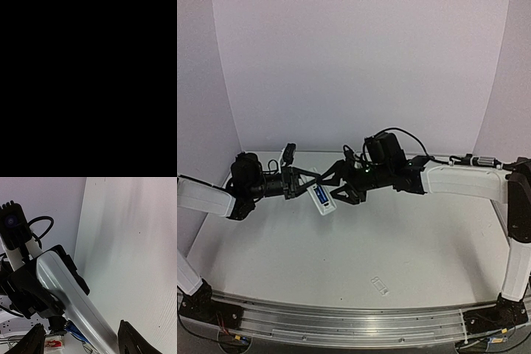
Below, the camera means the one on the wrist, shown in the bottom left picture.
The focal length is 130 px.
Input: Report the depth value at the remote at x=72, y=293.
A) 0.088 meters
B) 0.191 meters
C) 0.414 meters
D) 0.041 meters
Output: A) 0.088 meters
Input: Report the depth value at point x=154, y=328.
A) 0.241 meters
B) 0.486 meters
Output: A) 0.241 meters
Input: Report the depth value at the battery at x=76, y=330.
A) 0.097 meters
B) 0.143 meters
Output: A) 0.097 meters
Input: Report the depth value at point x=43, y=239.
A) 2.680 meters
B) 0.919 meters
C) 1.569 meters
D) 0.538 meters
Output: D) 0.538 meters
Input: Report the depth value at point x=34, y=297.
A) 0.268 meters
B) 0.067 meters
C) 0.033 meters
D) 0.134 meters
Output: D) 0.134 meters
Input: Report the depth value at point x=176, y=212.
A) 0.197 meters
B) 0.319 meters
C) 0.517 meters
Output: A) 0.197 meters
